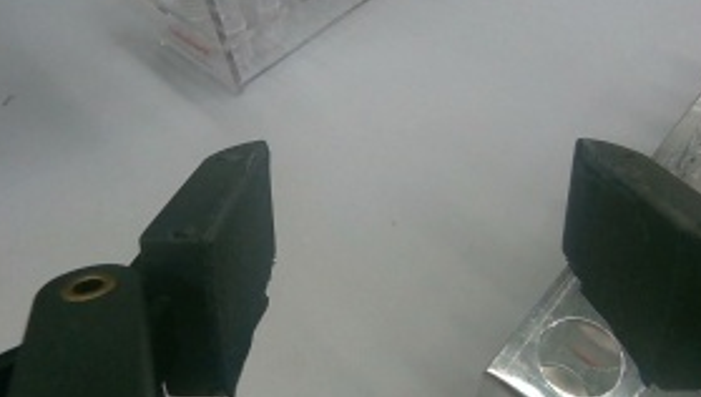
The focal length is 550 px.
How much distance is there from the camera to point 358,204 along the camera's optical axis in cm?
24.7

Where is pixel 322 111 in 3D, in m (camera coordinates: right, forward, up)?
(-0.014, 0.286, 0.045)

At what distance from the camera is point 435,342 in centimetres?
20.5

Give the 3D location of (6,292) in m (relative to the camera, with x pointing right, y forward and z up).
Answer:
(-0.144, 0.238, -0.040)

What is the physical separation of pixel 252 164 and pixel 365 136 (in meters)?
0.181

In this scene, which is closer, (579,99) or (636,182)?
(636,182)

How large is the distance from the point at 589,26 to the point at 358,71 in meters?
0.138

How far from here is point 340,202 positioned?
0.250 metres

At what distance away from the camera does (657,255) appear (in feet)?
0.244

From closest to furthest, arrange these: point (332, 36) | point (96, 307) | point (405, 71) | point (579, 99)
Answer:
point (96, 307) < point (579, 99) < point (405, 71) < point (332, 36)

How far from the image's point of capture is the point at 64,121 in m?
0.300

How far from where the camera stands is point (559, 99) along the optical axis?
275 mm

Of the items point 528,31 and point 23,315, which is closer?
point 23,315

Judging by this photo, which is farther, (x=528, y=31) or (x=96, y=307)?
(x=528, y=31)

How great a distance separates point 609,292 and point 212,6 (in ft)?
0.743

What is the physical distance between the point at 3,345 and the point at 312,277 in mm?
124

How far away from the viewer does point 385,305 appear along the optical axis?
0.217 metres

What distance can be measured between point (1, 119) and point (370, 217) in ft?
0.704

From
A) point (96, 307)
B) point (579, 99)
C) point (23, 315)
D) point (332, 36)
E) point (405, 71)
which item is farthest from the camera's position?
point (332, 36)

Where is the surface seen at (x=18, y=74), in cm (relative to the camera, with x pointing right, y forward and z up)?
(-19.4, 32.9, 7.3)

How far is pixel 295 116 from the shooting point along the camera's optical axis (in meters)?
0.285

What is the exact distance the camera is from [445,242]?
0.759 ft
